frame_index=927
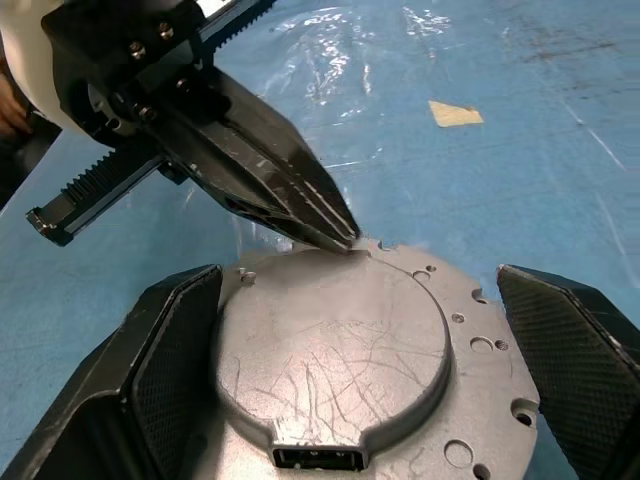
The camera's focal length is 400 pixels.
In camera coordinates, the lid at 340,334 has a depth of 0.09 m.
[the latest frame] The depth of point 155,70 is 0.10 m.
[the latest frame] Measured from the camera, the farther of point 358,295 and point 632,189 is point 632,189.
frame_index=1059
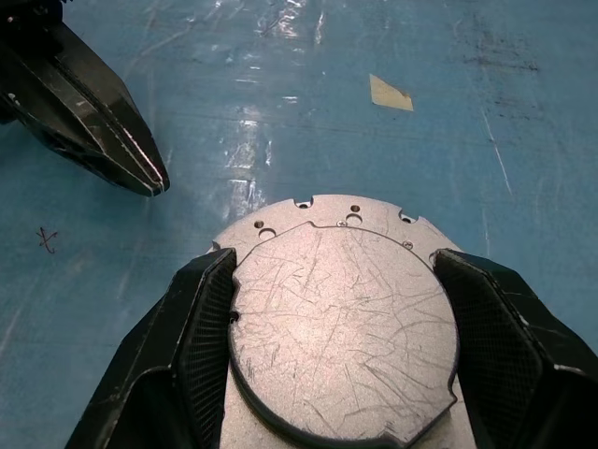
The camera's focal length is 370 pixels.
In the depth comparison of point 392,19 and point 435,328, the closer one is point 435,328.
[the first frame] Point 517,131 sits 0.20 m from the camera.
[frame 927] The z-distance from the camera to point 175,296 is 0.08 m.
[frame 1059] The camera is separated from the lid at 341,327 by 0.08 m.
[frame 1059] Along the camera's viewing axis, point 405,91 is 0.22 m out.
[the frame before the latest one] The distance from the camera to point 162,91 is 0.11 m.
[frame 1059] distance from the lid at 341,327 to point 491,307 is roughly 0.03 m
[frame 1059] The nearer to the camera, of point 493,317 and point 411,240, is point 493,317.
